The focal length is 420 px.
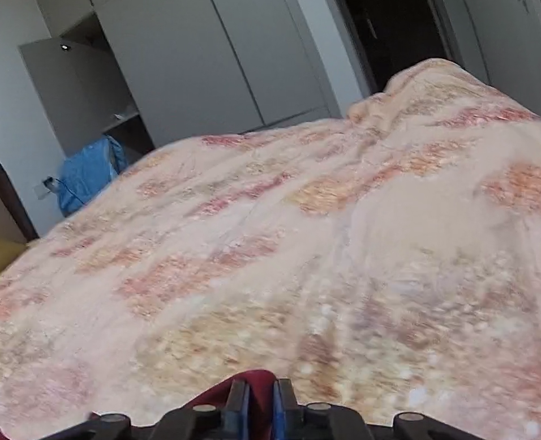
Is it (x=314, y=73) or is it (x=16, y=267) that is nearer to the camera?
(x=16, y=267)

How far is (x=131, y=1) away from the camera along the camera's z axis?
2584mm

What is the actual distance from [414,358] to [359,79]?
2491mm

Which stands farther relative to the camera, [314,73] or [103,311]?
[314,73]

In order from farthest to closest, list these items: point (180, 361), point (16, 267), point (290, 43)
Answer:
1. point (290, 43)
2. point (16, 267)
3. point (180, 361)

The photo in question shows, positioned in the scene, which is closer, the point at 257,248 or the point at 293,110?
the point at 257,248

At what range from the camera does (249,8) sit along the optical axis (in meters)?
2.45

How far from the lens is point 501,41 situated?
191.4 cm

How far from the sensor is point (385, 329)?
0.28 meters

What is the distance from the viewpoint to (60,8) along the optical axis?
271.9 centimetres

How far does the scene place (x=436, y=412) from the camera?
195 mm

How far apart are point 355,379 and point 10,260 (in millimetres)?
1806

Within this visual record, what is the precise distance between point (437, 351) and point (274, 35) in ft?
8.45

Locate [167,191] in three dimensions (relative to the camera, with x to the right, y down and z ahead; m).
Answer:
(-0.311, -0.091, 1.259)

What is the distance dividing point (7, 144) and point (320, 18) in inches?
82.71

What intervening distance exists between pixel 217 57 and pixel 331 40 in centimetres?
73.7

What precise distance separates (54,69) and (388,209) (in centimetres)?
317.0

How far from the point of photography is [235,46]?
2558 millimetres

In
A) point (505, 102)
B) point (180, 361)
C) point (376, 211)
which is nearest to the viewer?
point (180, 361)

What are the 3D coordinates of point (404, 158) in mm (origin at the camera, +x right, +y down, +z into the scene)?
(185, -89, 564)

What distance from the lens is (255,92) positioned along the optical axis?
265.1cm

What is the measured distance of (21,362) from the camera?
0.49 metres

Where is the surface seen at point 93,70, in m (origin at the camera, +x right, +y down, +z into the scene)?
(-1.455, -1.306, 3.184)
